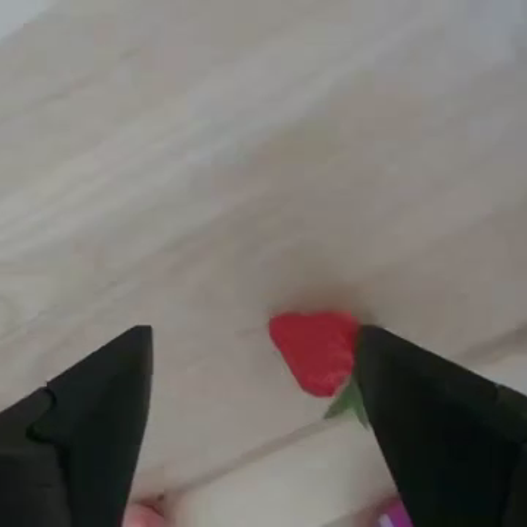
Measured from the fingertips, the strawberry located at (314, 349) is 0.075 metres away.
